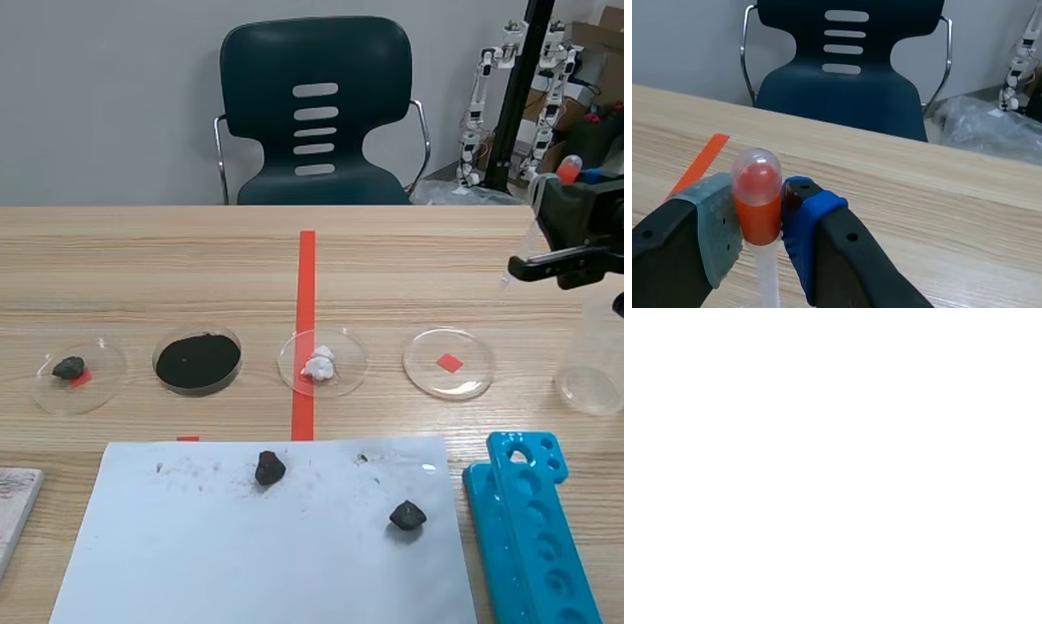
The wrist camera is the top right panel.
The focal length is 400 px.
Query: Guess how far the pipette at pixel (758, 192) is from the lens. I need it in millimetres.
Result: 97 millimetres
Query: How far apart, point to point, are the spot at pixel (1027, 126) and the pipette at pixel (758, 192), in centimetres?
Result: 156.6 centimetres
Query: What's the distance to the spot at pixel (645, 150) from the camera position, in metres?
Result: 0.435 metres
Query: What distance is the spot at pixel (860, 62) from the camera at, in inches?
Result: 44.2 inches
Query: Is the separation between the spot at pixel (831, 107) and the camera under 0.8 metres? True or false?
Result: false
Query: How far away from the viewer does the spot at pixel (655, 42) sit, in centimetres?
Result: 102.5 centimetres
